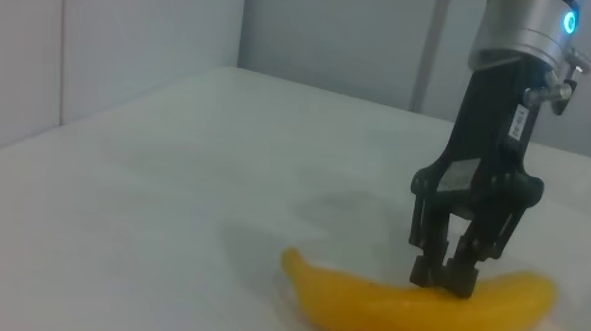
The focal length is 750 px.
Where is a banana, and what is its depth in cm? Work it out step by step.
Pixel: (345, 304)
Endpoints: (296, 290), (544, 315)
Size in pixels = √((544 - 296)² + (315 - 290)²) = 249 px
Physical size ≈ 15.7 cm
Depth = focal length · physical size / size in pixels = 750 · 15.7 / 249 = 47.3 cm
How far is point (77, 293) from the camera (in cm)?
45.7
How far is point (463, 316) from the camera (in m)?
0.450
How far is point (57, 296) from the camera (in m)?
0.451
